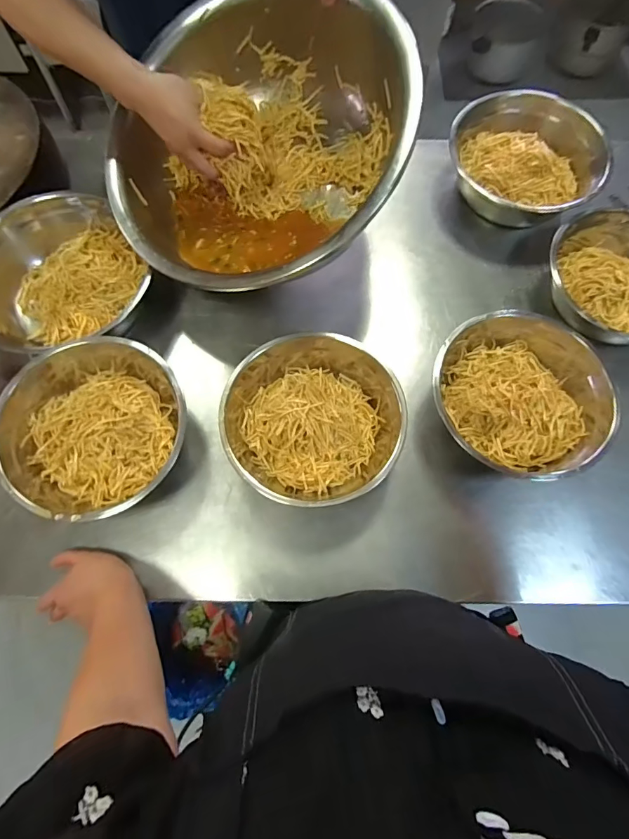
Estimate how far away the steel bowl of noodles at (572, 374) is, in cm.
59.0
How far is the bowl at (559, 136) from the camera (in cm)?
71.2
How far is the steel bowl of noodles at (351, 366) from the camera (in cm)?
58.8
